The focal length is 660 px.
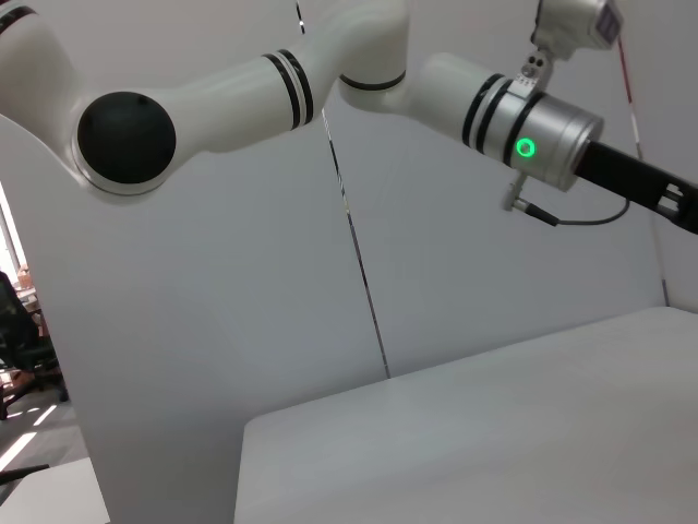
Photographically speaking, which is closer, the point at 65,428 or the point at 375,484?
the point at 375,484

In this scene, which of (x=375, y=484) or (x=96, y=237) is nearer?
(x=375, y=484)

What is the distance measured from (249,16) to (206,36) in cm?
5.8

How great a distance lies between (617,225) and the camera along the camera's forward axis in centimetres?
91.8

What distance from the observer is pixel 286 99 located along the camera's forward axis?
0.469 m

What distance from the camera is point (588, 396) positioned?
695mm

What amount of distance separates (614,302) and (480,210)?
0.236 meters

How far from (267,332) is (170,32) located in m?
0.399

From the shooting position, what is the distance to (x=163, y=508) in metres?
0.906

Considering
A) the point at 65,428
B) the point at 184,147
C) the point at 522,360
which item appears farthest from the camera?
the point at 65,428

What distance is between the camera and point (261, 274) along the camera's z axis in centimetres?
88.1

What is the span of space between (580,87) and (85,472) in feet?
3.715

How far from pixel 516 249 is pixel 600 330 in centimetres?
15.5

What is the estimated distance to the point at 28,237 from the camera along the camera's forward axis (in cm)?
84.1

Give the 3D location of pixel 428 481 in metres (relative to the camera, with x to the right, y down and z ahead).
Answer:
(0.064, 0.196, 0.596)

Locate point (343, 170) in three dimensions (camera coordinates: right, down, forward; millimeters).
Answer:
(-18, -123, 873)

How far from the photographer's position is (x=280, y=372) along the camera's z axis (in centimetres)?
90.2

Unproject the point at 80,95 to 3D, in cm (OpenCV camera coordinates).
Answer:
(-17.7, -10.7, 42.6)

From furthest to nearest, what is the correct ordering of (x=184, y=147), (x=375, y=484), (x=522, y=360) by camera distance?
(x=522, y=360) > (x=375, y=484) > (x=184, y=147)

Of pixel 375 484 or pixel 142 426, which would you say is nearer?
pixel 375 484

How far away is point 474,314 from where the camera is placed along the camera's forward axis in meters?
0.924

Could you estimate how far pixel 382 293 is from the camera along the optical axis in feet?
2.974

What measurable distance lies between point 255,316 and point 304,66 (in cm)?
47.3
